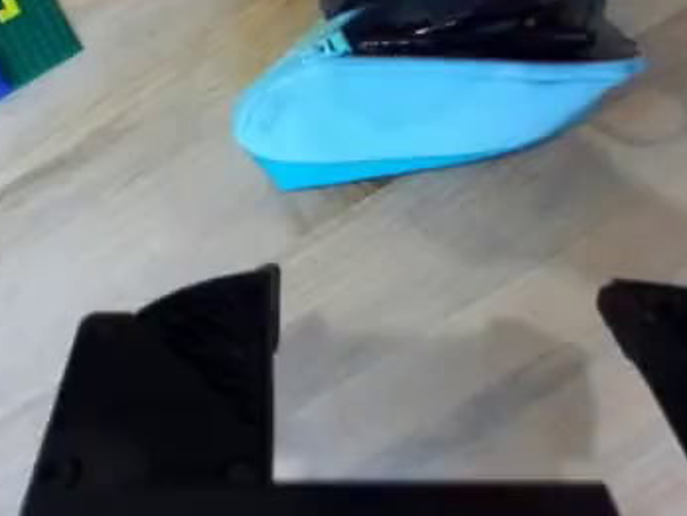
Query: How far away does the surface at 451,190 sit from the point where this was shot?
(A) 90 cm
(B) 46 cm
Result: B
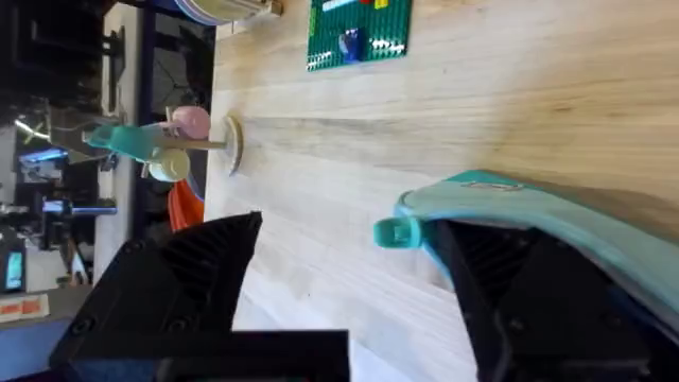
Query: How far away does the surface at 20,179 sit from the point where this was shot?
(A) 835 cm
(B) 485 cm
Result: B
